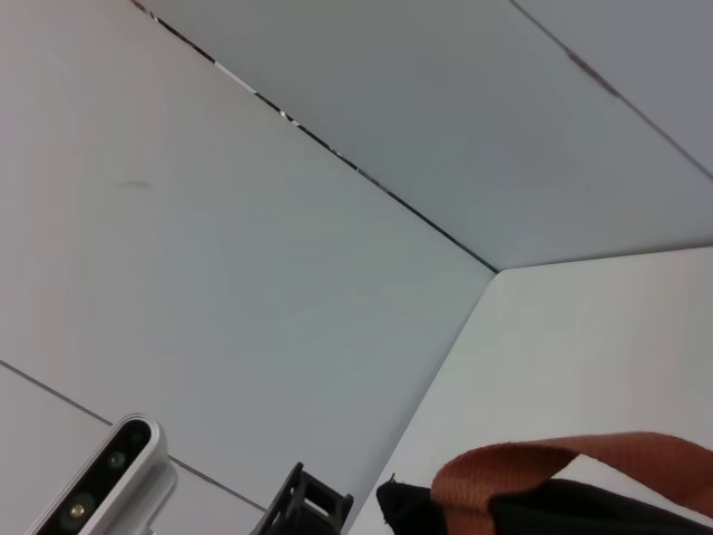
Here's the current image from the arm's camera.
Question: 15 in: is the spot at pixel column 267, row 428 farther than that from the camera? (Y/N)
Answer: Y

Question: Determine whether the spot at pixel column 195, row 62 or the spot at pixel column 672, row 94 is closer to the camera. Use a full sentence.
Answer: Out of the spot at pixel column 195, row 62 and the spot at pixel column 672, row 94, closest to the camera is the spot at pixel column 672, row 94.

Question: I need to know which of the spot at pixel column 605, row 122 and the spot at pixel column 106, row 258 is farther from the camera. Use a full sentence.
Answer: Comparing how far the spot at pixel column 605, row 122 and the spot at pixel column 106, row 258 are from the camera, the farther is the spot at pixel column 106, row 258.

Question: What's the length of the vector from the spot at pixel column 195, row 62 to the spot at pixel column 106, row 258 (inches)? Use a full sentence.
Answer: The distance of the spot at pixel column 195, row 62 from the spot at pixel column 106, row 258 is about 9.4 in.

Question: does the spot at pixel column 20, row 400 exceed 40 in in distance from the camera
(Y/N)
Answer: N

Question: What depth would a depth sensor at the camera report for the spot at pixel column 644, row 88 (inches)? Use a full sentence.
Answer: Measured from the camera, the spot at pixel column 644, row 88 is 17.1 in away.

